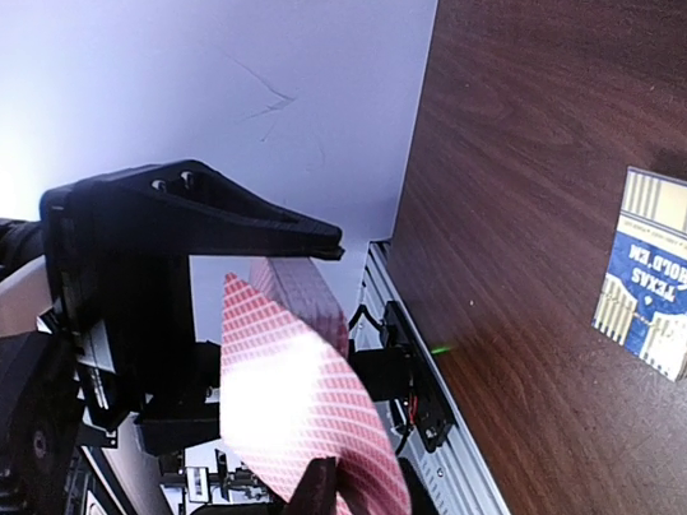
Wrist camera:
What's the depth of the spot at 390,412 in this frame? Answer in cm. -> approximately 55.2 centimeters
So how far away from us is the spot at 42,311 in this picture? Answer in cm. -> approximately 12.8 centimeters
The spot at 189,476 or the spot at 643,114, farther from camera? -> the spot at 189,476
